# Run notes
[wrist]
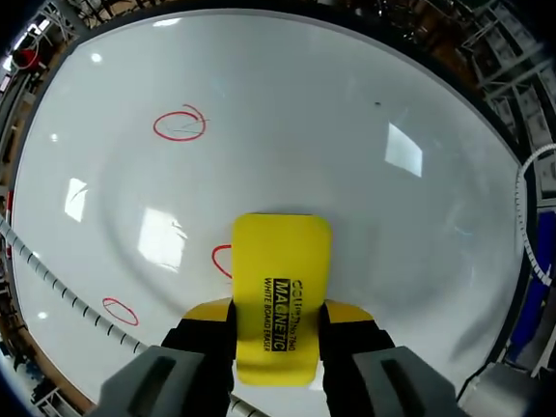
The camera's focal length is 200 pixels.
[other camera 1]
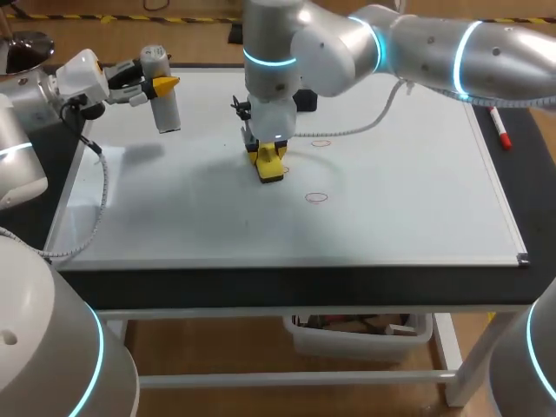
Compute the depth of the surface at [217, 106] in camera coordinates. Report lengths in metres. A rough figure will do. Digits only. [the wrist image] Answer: 0.13
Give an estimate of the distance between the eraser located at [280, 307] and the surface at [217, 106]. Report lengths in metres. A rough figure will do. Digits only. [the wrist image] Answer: 0.13
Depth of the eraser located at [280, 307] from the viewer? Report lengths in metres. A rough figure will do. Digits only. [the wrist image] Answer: 0.09
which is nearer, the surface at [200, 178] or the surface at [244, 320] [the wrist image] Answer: surface at [244, 320]
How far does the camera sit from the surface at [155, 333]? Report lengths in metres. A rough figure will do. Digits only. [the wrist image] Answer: 0.11
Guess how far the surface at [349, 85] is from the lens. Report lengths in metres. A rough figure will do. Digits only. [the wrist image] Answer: 0.13
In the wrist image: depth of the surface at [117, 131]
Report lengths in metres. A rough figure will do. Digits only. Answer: 0.12
